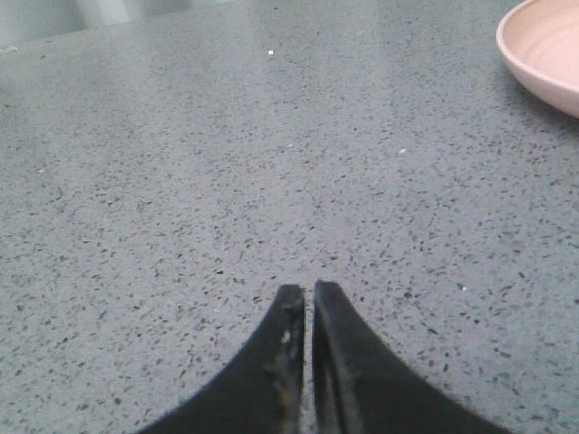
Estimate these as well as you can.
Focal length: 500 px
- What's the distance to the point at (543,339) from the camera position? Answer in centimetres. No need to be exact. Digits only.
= 15
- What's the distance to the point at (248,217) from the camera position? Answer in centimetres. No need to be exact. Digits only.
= 23
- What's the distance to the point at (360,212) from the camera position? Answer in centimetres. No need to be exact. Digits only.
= 22
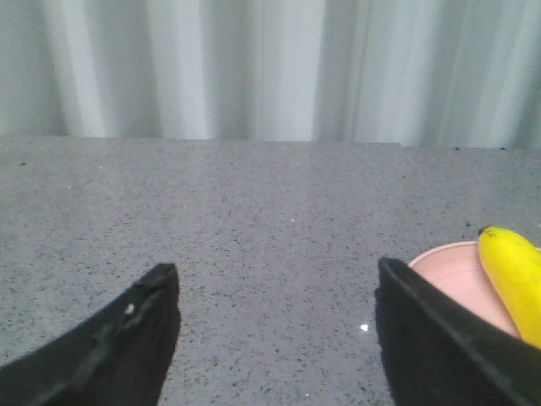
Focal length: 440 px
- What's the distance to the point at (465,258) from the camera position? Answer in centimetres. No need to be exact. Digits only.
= 38
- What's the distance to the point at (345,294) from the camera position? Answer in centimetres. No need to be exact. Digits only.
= 37
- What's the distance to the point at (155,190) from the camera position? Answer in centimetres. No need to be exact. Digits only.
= 51
